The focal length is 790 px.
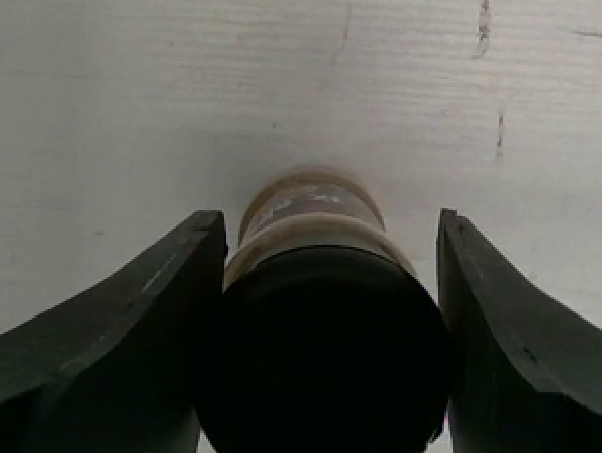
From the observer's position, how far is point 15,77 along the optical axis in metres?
0.221

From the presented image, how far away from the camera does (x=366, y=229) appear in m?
0.148

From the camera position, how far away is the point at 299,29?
216 millimetres

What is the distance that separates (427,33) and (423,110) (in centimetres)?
2.1

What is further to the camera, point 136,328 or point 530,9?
point 530,9

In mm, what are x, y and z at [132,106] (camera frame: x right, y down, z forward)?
(-47, -34, 222)

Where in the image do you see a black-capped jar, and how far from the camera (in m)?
(322,387), 0.119 m

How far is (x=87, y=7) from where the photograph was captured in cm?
21.7

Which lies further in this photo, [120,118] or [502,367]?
[120,118]

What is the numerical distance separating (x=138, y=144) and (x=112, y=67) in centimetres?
2.2

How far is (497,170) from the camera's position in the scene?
8.74 inches

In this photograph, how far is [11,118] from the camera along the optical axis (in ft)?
0.734

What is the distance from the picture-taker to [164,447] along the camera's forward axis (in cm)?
11.3

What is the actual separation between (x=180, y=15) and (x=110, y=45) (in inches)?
0.84

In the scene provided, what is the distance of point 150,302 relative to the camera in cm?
10.3

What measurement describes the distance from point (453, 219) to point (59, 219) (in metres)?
0.128

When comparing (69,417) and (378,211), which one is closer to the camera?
(69,417)

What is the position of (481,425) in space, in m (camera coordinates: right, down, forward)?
(0.022, 0.024, 0.097)
